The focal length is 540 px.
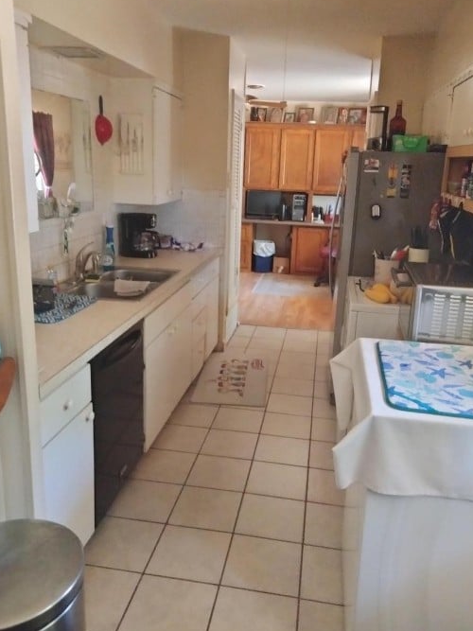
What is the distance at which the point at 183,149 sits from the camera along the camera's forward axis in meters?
4.06

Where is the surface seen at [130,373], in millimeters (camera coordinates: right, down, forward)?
(-463, 251, 2353)

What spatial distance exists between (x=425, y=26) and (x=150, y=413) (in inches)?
117

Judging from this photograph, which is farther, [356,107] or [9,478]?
[356,107]

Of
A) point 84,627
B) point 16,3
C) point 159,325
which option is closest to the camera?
point 84,627

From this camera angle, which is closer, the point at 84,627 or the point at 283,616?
the point at 84,627

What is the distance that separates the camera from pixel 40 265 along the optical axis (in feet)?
8.77

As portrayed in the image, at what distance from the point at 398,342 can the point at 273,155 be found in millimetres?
5848

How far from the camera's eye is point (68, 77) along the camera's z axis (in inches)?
110

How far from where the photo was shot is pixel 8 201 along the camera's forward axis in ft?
4.48

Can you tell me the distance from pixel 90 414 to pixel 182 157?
260cm

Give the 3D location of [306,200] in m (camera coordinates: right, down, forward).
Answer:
(0.99, -1.61, 7.48)

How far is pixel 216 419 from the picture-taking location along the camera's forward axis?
3.29 m

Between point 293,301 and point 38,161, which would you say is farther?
point 293,301

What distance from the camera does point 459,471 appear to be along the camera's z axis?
1421 mm

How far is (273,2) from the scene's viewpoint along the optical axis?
297 centimetres

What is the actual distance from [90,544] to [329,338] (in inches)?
123

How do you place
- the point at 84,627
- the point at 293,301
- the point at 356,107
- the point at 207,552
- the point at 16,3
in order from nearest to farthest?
the point at 84,627 → the point at 16,3 → the point at 207,552 → the point at 293,301 → the point at 356,107

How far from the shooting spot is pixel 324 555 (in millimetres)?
2184

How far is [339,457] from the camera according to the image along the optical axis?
148 centimetres

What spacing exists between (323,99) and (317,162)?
85 centimetres

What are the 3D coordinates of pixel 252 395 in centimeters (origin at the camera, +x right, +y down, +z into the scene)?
(11, 54, 363)

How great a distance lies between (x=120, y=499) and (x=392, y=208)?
231cm
